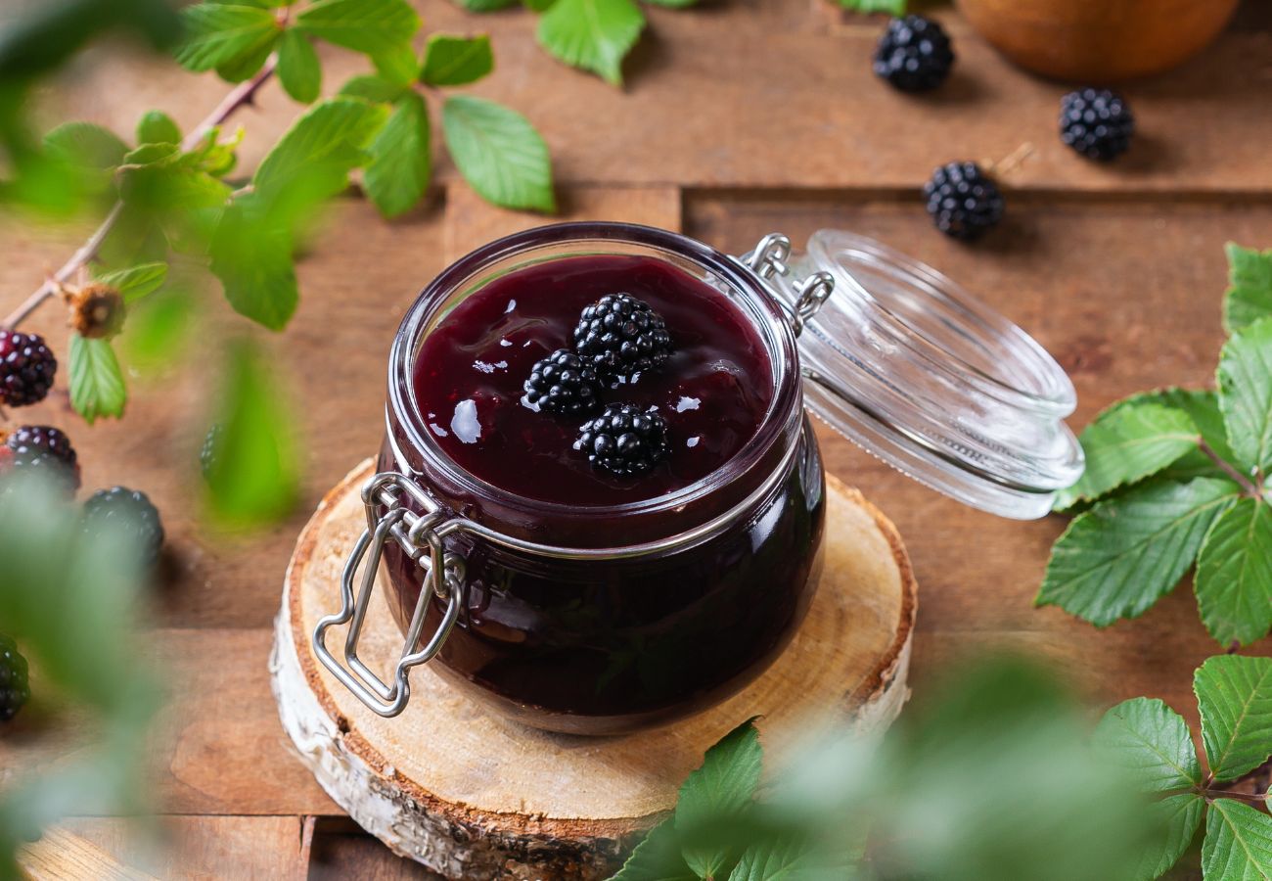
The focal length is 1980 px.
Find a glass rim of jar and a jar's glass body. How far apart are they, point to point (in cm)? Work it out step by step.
Glass rim of jar: pixel (601, 237), depth ≈ 45.3 cm
Jar's glass body: pixel (623, 595), depth ≈ 41.1 cm
Gap across the image ≈ 7.9 cm
Depth gap = 45.3 − 41.1 = 4.2 cm
Total distance = √(gap across the image² + depth gap²) = √(7.9² + 4.2²) = 8.9 cm
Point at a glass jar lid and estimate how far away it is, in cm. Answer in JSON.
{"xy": [927, 375], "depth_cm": 46.3}
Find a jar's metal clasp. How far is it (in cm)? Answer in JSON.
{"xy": [435, 584], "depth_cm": 41.1}
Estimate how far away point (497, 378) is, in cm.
42.1
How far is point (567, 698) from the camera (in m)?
0.427
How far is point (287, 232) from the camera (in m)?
0.223
